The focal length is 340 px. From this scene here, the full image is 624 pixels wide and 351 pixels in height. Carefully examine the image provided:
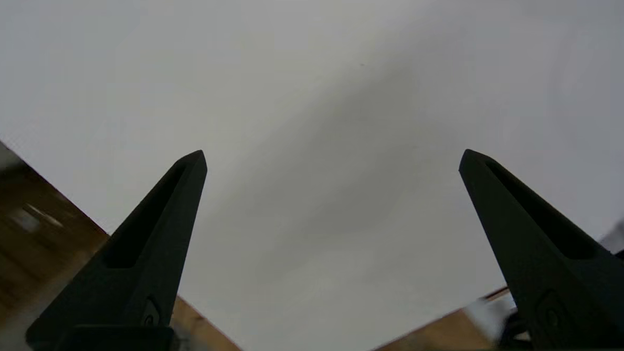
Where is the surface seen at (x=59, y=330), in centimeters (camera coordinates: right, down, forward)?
(-4.5, 2.8, 6.0)

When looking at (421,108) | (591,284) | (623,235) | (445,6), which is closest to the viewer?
(591,284)

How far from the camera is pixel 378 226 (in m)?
0.333

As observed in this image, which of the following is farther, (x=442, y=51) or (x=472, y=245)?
(x=472, y=245)

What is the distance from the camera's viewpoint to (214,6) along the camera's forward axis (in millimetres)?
272

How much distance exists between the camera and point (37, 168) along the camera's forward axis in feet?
1.175

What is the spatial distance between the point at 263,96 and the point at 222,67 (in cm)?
4.3

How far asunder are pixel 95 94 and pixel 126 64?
0.154ft

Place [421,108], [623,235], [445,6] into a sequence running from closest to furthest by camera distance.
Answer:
1. [445,6]
2. [421,108]
3. [623,235]

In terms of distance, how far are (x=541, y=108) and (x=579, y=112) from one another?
30 millimetres

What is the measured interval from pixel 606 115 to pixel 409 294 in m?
0.238

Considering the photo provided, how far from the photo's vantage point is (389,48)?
26.7cm

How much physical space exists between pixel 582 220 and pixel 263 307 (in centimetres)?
33.5

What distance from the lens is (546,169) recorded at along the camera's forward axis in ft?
0.950

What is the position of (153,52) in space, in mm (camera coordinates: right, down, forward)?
(-138, -107, 293)

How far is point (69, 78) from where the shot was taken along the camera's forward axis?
12.31 inches

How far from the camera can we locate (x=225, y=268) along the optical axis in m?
0.379

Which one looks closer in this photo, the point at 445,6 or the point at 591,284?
the point at 591,284

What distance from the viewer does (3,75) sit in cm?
32.1

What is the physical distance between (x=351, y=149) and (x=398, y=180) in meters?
0.053

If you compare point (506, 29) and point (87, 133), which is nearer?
point (506, 29)

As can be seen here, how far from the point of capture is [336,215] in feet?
1.095

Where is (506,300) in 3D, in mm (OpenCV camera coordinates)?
(204, 131, 351)
